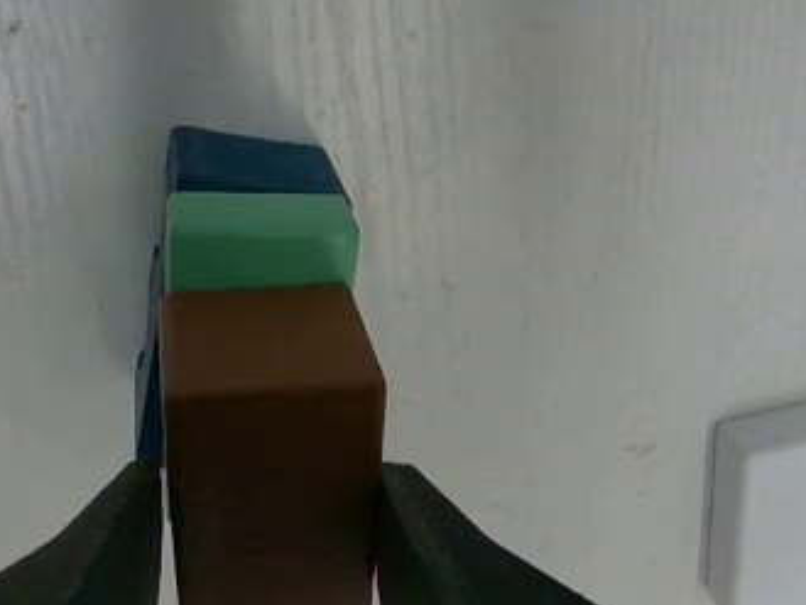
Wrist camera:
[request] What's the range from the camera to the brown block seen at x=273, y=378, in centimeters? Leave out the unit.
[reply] 12.7
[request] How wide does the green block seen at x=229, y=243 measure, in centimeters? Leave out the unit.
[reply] 1.5
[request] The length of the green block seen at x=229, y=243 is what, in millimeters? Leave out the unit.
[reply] 29
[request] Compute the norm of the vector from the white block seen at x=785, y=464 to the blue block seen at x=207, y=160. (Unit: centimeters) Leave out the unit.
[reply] 15.7
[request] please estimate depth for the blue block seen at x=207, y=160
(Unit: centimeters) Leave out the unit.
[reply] 16.7
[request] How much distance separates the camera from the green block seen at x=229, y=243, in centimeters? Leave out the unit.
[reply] 14.6
